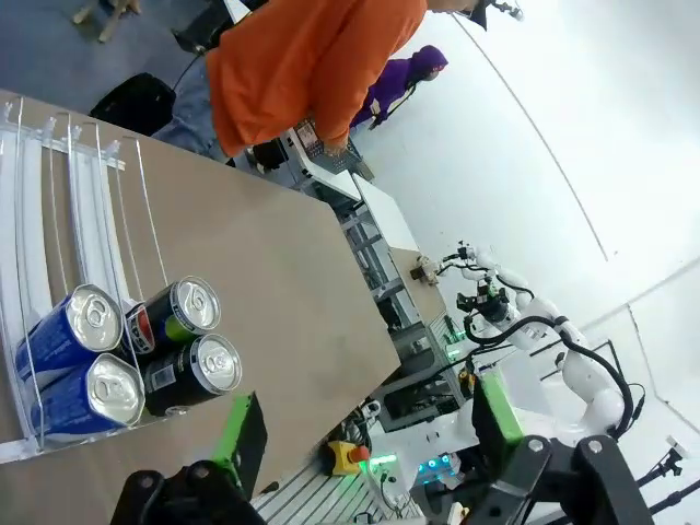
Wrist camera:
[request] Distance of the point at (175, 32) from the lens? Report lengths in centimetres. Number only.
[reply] 255.3
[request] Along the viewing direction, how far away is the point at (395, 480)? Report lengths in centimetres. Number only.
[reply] 102.5
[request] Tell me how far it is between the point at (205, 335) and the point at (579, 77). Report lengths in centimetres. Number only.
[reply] 498.4
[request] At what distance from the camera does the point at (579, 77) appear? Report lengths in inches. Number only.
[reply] 145.9
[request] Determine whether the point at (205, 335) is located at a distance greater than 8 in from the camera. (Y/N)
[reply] Y
